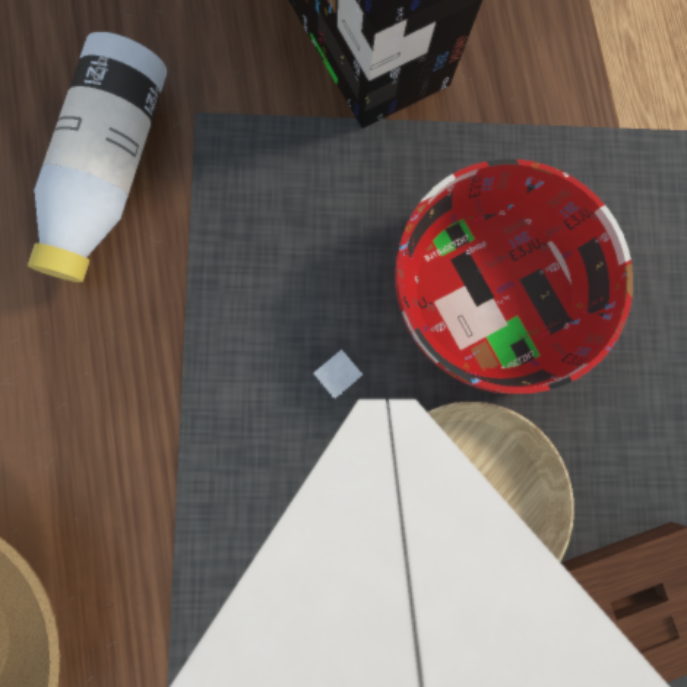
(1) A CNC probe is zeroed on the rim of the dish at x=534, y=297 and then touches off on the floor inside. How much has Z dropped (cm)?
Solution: 4.6 cm.
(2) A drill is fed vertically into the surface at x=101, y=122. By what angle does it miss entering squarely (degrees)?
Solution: 19°.
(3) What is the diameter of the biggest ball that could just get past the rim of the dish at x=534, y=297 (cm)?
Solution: 12.6 cm.
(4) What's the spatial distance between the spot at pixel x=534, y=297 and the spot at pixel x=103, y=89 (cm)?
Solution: 28.1 cm.
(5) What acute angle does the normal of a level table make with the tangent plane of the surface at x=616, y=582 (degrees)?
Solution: 90°.
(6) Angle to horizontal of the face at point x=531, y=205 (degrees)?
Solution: 61°.
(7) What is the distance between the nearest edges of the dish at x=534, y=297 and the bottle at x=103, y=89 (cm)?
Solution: 16.4 cm.
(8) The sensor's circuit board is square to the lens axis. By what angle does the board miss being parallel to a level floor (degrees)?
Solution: 7°.
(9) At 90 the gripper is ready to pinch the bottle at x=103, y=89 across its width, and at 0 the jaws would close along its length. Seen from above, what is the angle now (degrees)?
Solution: 77°.
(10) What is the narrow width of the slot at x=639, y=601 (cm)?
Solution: 1.0 cm.
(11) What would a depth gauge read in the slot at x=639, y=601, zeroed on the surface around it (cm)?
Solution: 1.3 cm.
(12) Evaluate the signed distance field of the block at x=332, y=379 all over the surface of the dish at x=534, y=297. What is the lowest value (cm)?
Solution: 3.8 cm.
